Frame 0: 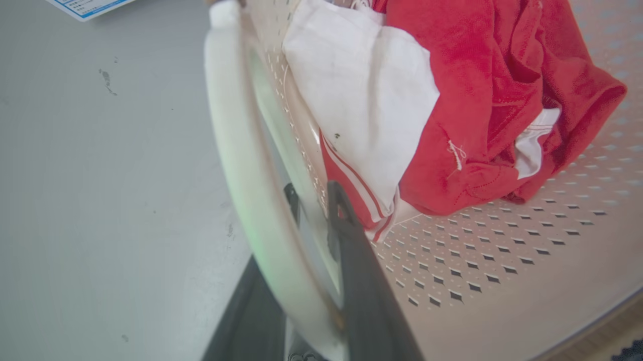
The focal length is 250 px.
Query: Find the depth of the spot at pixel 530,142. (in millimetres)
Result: 222 mm.
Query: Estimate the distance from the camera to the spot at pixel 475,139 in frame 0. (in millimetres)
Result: 207 mm.
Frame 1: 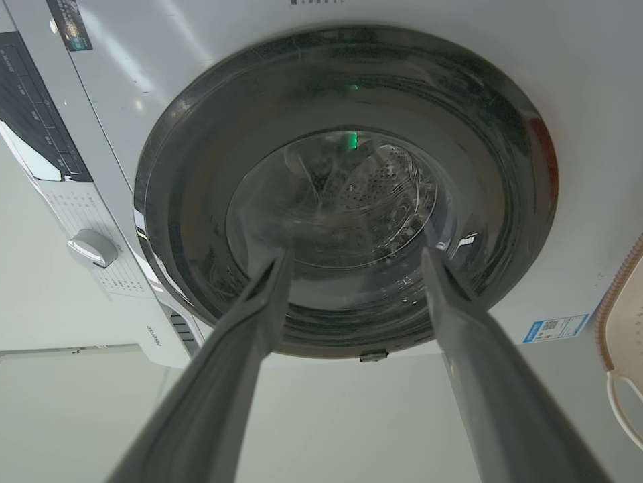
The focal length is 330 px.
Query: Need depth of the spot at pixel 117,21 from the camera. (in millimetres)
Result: 298 mm.
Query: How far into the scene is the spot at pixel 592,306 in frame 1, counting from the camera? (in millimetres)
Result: 578 mm.
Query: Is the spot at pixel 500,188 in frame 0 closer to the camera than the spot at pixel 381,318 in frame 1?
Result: Yes.
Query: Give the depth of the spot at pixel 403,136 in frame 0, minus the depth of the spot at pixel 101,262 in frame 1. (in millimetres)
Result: -271 mm.
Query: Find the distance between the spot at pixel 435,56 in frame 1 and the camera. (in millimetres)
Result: 277 mm.
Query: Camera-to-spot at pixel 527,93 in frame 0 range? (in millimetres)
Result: 204 mm.
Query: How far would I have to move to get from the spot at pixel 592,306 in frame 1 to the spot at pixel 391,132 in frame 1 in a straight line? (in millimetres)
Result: 561 mm.
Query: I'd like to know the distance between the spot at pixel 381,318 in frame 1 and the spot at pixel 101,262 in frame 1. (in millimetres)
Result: 418 mm.
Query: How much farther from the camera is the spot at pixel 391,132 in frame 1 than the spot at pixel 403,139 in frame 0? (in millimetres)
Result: 114 mm.
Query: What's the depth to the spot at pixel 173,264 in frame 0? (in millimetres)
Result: 366 mm.
